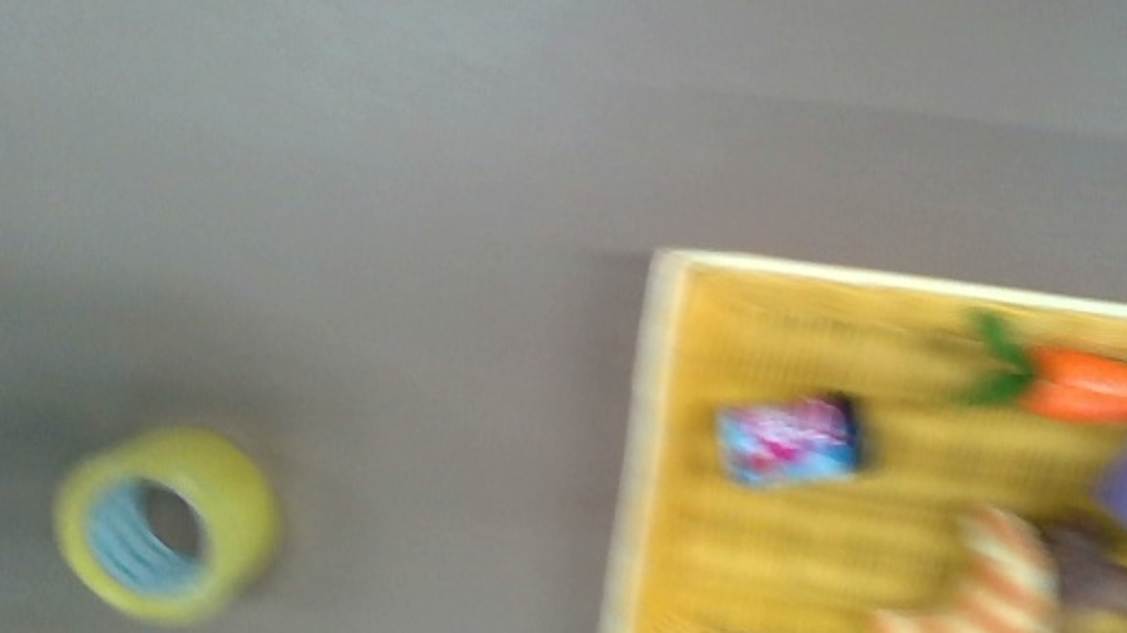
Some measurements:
1. Planning a pinch grasp on the tape seen at column 154, row 581: how wide is it (millimeters)? Reply in plain English.
That'd be about 127 mm.
2. What's the distance to the tape seen at column 154, row 581 from the camera position (millimeters)? Reply in plain English.
I'd estimate 553 mm.
